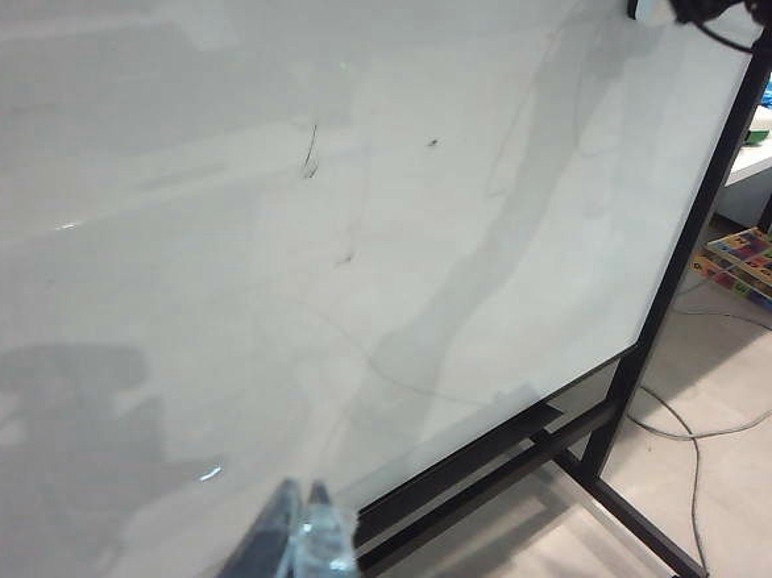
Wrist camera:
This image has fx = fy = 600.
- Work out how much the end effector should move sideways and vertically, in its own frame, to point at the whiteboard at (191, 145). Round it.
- To line the gripper up with the whiteboard at (191, 145) in its own frame, it should move 10 cm left and 4 cm down.
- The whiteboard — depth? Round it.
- The whiteboard is at a depth of 38 cm.
